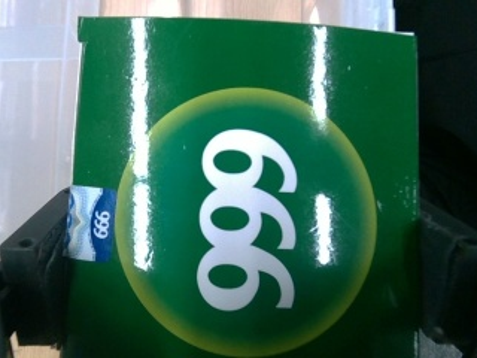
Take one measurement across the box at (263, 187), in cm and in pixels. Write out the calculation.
Actual size ≈ 7.8 cm
Endpoints: (74, 187), (417, 188)
Size in the image = √((417 - 74)² + (188 - 187)²) = 343 px
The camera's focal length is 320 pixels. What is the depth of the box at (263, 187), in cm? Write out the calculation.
Depth = focal length · actual size / size in the image = 320 · 7.8 / 343 = 7.3 cm
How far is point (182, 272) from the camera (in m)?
0.07
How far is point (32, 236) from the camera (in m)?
0.07
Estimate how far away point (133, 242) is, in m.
0.07
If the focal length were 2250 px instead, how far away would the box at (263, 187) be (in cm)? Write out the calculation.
Depth = focal length · actual size / size in the image = 2250 · 7.8 / 343 = 51.2 cm
